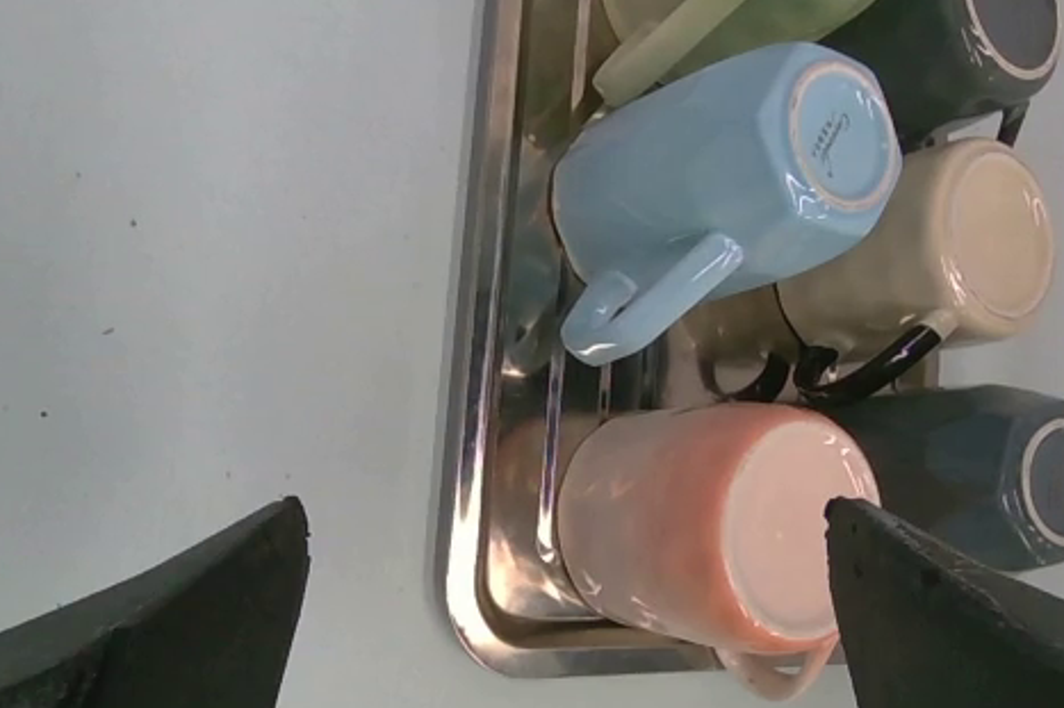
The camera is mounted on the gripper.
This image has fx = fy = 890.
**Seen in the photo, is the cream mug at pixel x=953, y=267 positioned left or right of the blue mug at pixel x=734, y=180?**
right

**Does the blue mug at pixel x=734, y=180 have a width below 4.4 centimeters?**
no

